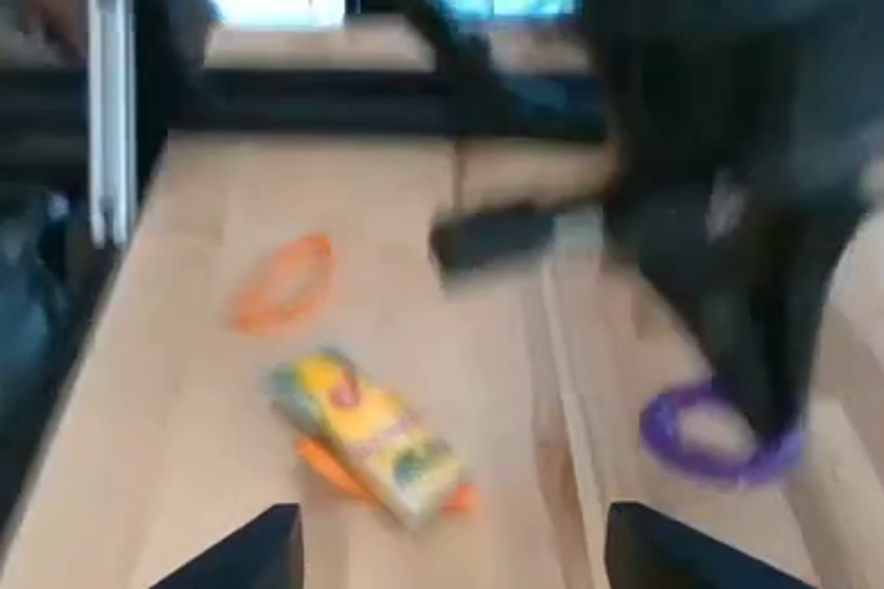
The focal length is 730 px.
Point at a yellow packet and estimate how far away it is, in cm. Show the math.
Pixel: (343, 411)
Endpoints: (340, 459), (397, 397)
Size in the image = √((397 − 340)² + (459 − 397)²) = 84 px
Real size ≈ 3.7 cm
Depth = focal length × real size / size in the image = 730 × 3.7 / 84 = 32.2 cm
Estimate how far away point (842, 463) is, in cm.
31.9
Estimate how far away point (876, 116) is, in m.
0.155
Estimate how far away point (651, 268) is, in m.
0.215
